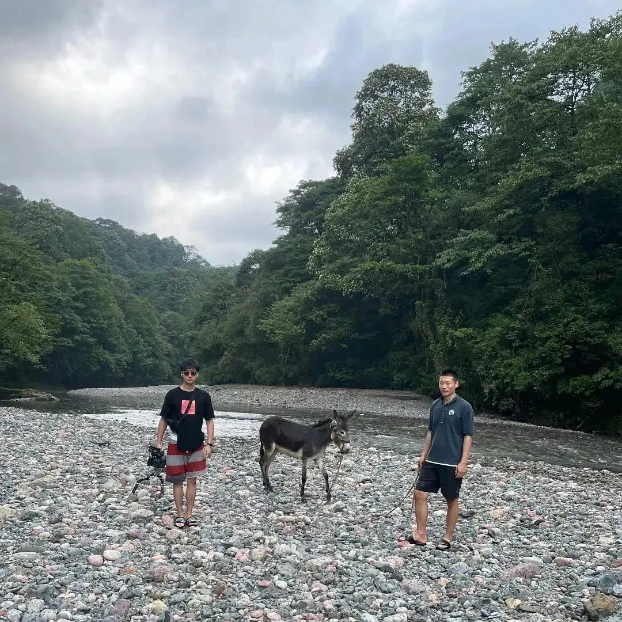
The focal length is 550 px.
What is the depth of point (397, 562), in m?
6.684
